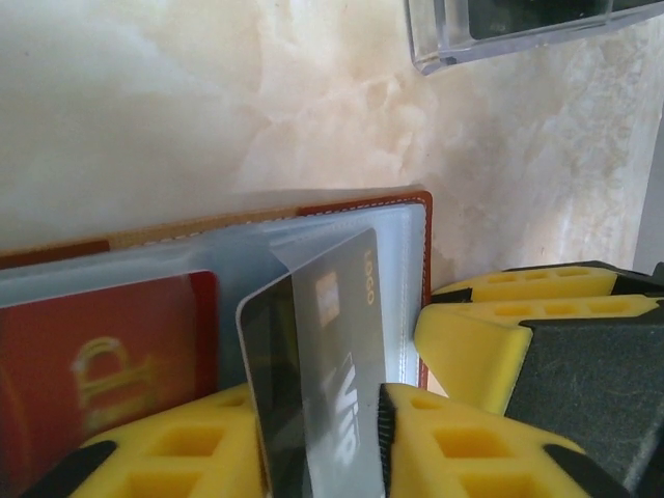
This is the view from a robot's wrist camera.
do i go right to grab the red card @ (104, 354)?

no

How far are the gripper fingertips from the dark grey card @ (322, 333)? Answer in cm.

About 1.6 centimeters straight-line.

